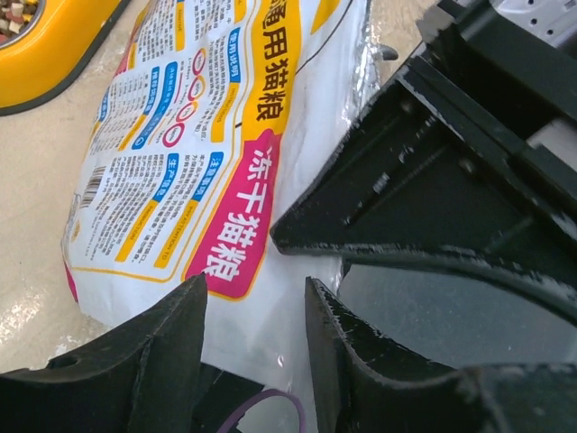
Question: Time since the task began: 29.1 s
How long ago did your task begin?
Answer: My task began 29.1 seconds ago.

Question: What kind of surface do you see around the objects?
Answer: A beige, speckled surface

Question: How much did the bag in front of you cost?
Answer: I can't tell the bag's price from this photo.

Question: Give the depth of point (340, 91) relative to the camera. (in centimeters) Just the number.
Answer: 16.5

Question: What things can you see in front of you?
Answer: I can see a cat food bag with Chinese text, part of a yellow container holding small brown pieces, black gripper parts and a purple loop.

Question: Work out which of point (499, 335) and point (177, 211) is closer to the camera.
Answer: point (177, 211)

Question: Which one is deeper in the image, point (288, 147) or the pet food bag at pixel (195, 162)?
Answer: pet food bag at pixel (195, 162)

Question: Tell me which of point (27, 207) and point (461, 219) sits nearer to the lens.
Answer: point (461, 219)

